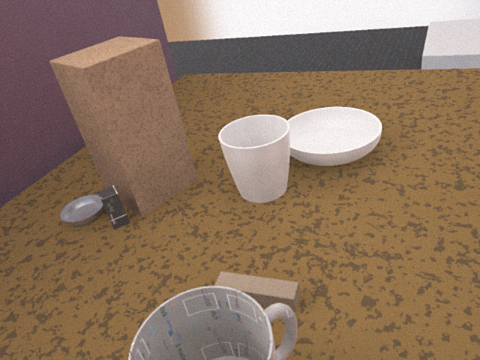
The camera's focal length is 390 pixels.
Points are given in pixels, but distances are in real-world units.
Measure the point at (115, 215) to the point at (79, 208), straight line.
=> 0.096 meters.
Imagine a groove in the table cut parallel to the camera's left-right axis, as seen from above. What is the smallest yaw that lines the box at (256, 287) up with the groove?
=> 19°.
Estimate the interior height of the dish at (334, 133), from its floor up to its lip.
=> 0.029 meters.
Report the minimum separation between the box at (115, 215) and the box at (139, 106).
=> 0.009 meters.
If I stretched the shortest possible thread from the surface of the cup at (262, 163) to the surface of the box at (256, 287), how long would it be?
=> 0.134 meters.
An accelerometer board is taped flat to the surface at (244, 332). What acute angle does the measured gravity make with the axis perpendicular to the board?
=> 88°.
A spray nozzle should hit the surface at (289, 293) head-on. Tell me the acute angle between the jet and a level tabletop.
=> 89°.
